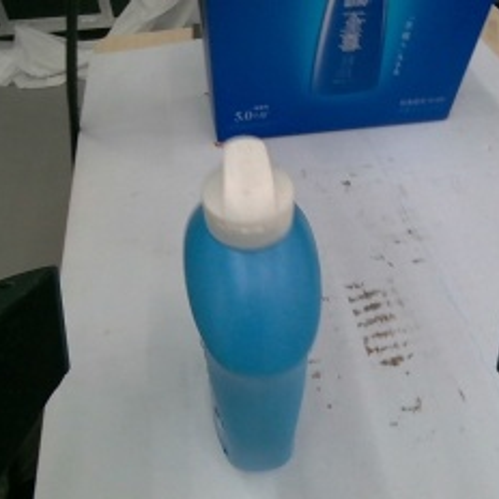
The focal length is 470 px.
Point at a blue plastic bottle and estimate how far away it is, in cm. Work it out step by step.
Pixel: (252, 274)
Edges: (190, 304), (319, 304)
Apparent size = 319 - 190 = 129 px
True size ≈ 4.7 cm
Depth = focal length · true size / apparent size = 470 · 4.7 / 129 = 17.1 cm
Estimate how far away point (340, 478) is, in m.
0.277
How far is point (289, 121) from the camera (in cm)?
46.7
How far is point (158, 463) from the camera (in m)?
0.286
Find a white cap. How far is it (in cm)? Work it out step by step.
Pixel: (246, 203)
Edges: (248, 138), (248, 248)
Apparent size = 248 - 138 = 110 px
True size ≈ 3.8 cm
Depth = focal length · true size / apparent size = 470 · 3.8 / 110 = 16.2 cm
